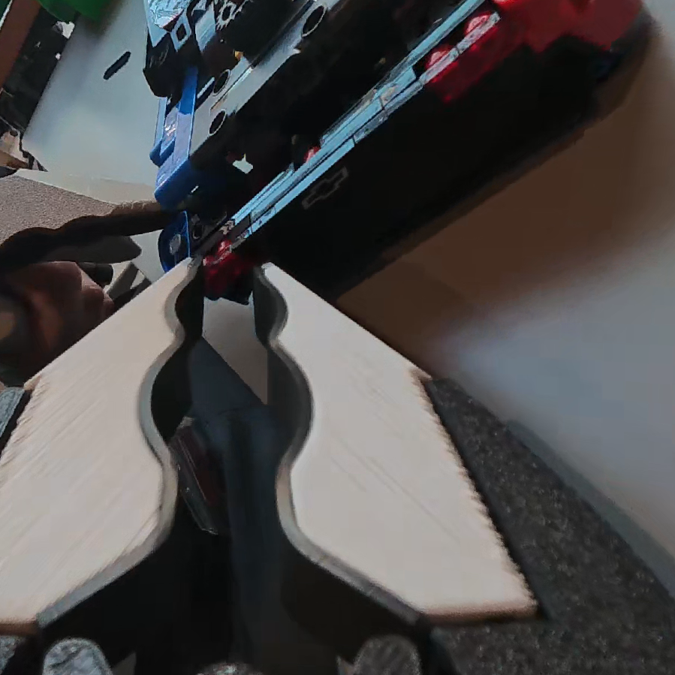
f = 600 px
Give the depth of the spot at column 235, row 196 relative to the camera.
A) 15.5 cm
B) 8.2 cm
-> A)
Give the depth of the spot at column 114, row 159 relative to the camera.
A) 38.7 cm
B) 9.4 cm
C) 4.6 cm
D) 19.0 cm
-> A)
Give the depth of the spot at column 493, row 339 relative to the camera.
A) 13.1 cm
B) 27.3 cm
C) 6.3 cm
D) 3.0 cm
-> A)
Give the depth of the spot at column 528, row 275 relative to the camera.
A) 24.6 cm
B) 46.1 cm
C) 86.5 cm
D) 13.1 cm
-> D)
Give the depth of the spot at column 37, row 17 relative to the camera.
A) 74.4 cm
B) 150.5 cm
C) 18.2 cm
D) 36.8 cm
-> A)
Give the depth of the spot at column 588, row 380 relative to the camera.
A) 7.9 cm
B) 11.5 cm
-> B)
